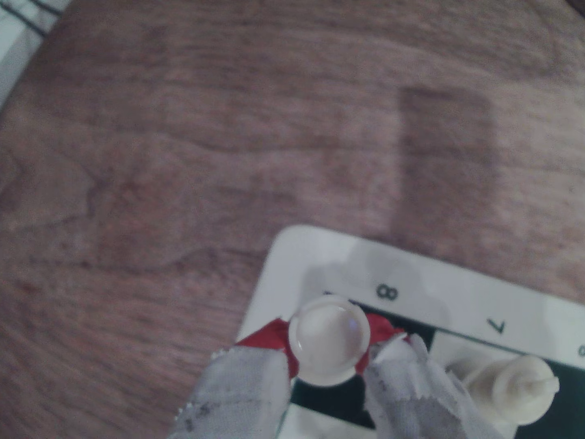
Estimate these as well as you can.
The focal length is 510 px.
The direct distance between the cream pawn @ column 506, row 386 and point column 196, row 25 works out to 7.5 inches.
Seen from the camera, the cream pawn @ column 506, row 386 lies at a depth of 3.8 inches.
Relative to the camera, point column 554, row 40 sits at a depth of 7.3 inches.
